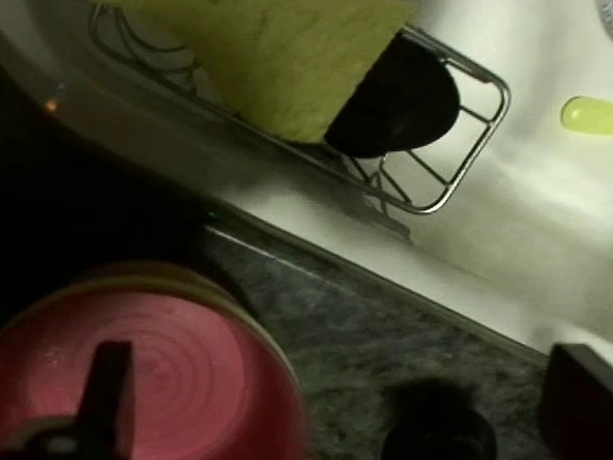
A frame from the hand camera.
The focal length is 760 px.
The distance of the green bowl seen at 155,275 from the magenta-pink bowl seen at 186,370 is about 56mm.
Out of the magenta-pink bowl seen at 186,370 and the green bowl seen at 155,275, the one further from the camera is the magenta-pink bowl.
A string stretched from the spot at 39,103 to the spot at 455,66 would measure 199mm.
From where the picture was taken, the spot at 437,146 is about 400mm away.
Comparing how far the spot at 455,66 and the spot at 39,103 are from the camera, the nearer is the spot at 39,103.
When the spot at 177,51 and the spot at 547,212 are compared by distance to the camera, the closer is the spot at 177,51.
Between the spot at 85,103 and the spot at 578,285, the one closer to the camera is the spot at 85,103.
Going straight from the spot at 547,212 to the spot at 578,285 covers 52mm.
